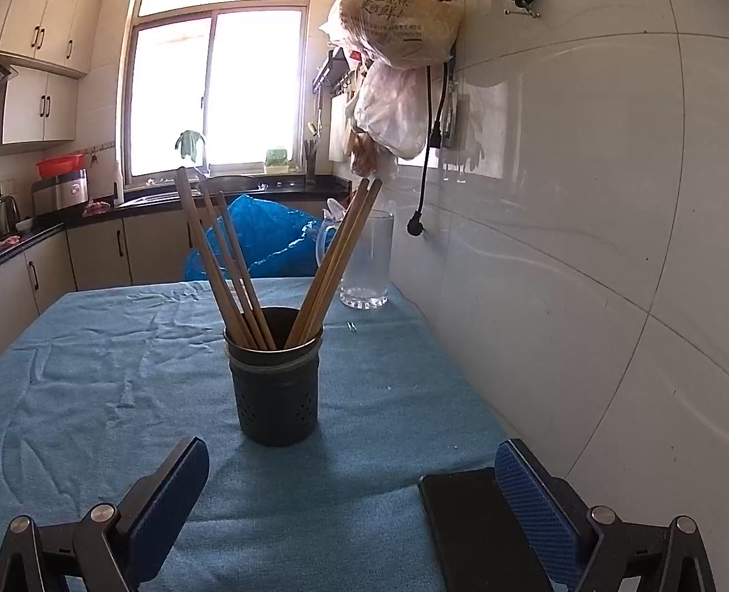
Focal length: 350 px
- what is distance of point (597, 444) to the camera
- 30.2 centimetres.
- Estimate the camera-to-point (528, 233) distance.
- 44.0 centimetres.
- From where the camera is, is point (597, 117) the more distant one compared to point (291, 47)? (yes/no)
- No.
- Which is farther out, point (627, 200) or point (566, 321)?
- Point (566, 321).
